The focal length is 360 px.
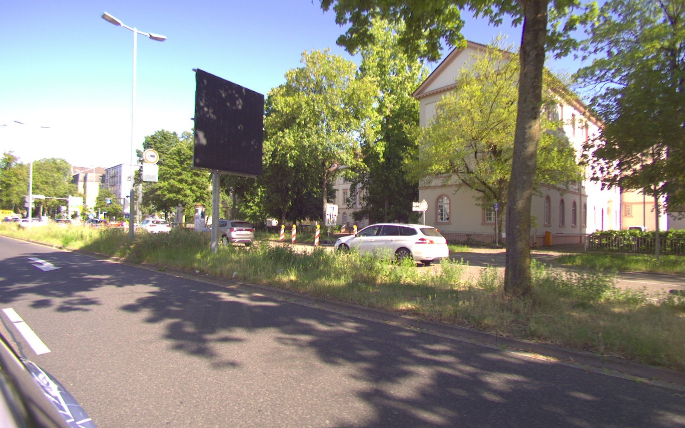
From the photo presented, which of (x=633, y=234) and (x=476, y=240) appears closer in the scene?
(x=633, y=234)

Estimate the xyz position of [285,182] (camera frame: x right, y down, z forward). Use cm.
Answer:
(-463, -266, 3173)

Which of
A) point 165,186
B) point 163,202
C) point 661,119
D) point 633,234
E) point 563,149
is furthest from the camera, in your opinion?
point 163,202

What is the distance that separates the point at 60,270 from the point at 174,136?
187 feet

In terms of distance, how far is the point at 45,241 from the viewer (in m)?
20.7

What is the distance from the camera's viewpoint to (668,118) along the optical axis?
12112 millimetres

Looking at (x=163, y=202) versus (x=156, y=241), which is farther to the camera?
(x=163, y=202)

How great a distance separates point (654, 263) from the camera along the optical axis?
12.8m

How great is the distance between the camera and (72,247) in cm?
1689

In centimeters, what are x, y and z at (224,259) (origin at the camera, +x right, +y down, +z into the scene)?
(-305, 122, 966)

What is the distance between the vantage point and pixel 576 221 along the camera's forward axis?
32689mm

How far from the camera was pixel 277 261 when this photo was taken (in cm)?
797

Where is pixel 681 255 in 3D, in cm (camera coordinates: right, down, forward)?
(1357, 164, 1401)

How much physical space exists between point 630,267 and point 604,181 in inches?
1344

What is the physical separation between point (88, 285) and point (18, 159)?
51.2 m

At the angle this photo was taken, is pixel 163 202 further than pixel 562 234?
Yes

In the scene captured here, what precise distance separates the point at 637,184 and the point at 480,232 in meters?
12.2

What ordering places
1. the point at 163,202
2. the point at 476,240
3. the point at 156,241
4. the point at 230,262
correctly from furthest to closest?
the point at 163,202 > the point at 476,240 > the point at 156,241 > the point at 230,262

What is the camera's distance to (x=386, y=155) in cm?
3225

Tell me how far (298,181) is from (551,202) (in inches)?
818

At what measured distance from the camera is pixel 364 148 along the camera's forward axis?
38019 millimetres

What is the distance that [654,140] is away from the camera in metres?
11.9

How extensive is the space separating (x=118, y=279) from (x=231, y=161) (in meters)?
4.34
